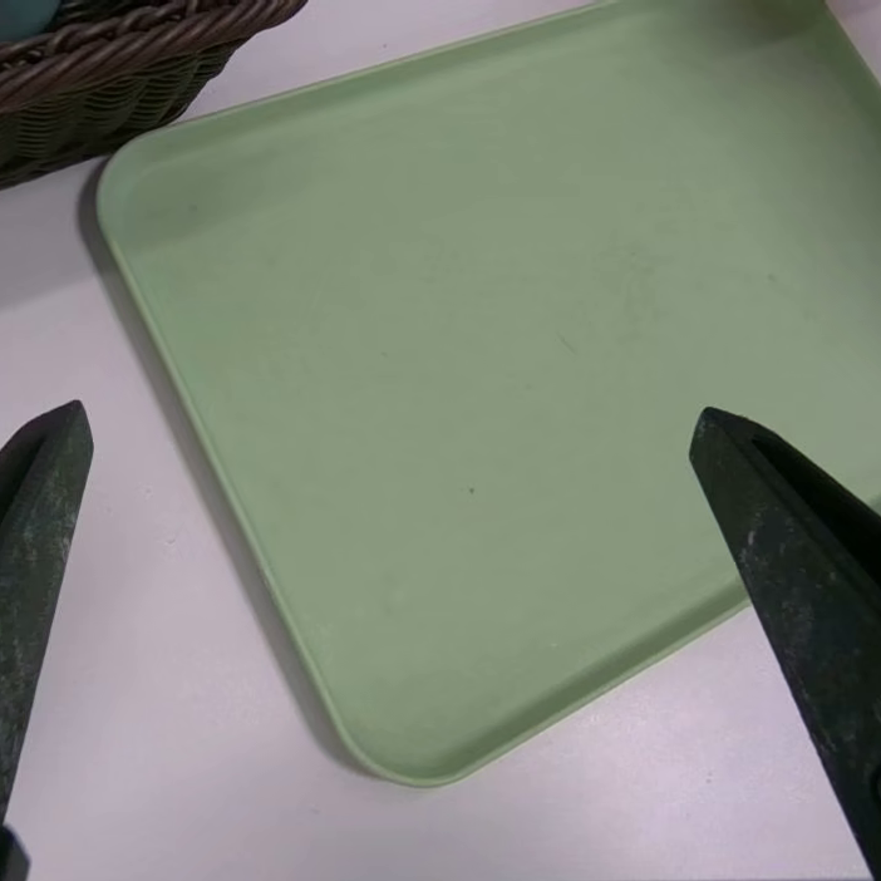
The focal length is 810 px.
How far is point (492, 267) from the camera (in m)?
0.342
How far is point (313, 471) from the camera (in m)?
0.304
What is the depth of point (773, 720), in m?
0.311
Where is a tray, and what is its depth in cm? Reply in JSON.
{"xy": [599, 224], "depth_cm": 35.8}
